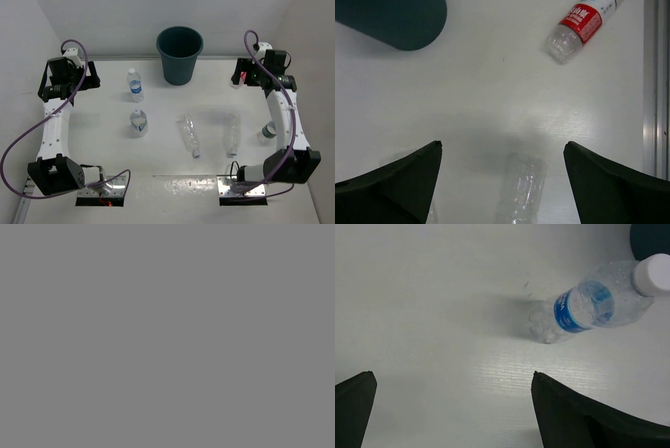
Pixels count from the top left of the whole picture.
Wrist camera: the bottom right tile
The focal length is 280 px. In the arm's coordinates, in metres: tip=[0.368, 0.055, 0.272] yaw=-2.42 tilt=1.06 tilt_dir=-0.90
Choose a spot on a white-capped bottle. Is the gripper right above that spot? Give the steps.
White-capped bottle: pixel (601, 304)
Going straight down, the gripper lands at: (442, 388)
Offset right in the image ≈ 0.150 m
Offset up in the image ≈ 0.075 m
Image right, in the arm's axes = (cos(yaw), sin(yaw)) = (cos(-2.42), sin(-2.42)) = (-0.751, -0.661)
Image up, in the arm's axes = (-sin(yaw), cos(yaw)) = (0.661, -0.751)
Move = offset right × image right + offset up × image up = 0.150 × (-0.751, -0.661) + 0.075 × (0.661, -0.751) = (-0.063, -0.155) m
Target = tip + move = (0.368, 0.055) + (-0.063, -0.155) = (0.305, -0.100) m
Distance to move = √((-0.063)² + (-0.155)²) = 0.167 m
Lined up (within 0.02 m)? 0.167 ≥ 0.02, so no
